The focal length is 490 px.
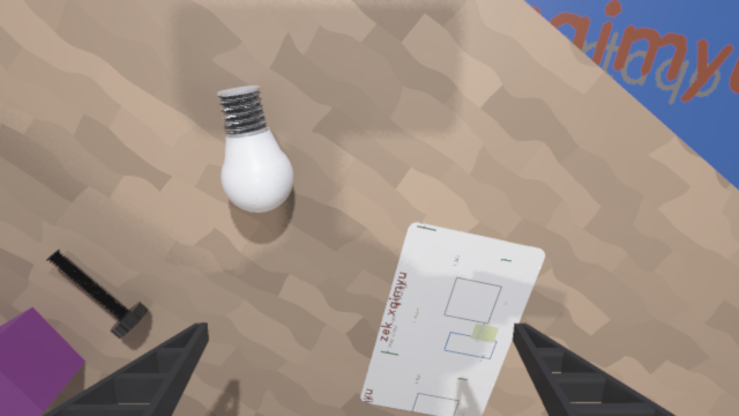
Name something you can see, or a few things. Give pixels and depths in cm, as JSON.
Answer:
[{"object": "bolt", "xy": [102, 296], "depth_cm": 18.4}, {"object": "card", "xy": [448, 320], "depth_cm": 19.8}, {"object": "bulb", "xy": [252, 154], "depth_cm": 15.3}]

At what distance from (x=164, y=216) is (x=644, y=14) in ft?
0.587

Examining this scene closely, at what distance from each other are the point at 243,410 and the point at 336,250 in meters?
0.088

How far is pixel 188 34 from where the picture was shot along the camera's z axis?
15.9 centimetres

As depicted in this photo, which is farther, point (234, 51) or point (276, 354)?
point (276, 354)

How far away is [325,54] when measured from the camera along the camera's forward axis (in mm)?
162

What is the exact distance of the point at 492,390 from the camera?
21.1cm

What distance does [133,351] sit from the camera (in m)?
0.203

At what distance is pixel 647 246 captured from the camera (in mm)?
188

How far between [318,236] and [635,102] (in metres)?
0.121

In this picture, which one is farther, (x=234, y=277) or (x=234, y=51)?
(x=234, y=277)

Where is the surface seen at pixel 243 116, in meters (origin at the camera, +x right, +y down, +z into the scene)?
(-0.039, -0.028, 0.152)

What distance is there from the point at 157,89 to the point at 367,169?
0.249 ft

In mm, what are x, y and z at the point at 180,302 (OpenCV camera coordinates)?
(-75, 37, 195)

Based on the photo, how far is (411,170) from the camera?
17.6 cm

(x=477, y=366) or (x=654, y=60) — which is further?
(x=477, y=366)

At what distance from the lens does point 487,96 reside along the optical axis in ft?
0.548

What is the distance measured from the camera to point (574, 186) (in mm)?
179
